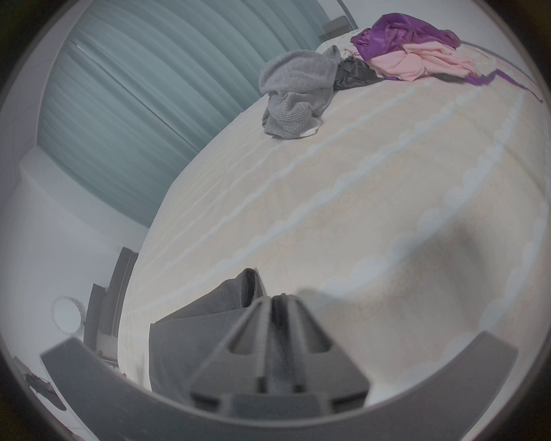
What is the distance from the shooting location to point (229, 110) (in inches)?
43.14

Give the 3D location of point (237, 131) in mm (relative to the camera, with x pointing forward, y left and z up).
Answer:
(539, 152, 359)

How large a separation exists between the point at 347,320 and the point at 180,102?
5.384 ft

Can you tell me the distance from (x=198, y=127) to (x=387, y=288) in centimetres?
160.5

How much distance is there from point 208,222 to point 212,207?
3.6 centimetres

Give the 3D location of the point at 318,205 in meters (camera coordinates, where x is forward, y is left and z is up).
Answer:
(0.135, -0.040, 0.014)

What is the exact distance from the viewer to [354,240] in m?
0.101

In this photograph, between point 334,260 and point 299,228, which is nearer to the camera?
point 334,260

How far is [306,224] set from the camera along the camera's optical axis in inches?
5.23

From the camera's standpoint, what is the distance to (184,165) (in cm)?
139.1

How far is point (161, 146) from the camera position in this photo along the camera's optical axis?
118.2 centimetres

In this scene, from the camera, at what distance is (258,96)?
105.1 cm

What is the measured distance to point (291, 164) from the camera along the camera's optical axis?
19.4 cm

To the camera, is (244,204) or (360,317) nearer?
(360,317)

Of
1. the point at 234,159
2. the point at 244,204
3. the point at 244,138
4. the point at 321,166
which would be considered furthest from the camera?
the point at 244,138

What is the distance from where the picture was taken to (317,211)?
5.24 inches

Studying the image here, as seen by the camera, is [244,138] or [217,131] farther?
[217,131]

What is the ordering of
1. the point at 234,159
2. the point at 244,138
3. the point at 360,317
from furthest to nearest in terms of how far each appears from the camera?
1. the point at 244,138
2. the point at 234,159
3. the point at 360,317

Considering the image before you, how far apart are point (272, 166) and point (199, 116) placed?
138.2 centimetres

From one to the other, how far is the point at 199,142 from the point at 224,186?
1336 mm

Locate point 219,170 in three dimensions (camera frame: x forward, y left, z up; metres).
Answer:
(0.380, 0.151, 0.138)

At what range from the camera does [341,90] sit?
0.238m

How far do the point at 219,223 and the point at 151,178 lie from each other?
185.8 centimetres
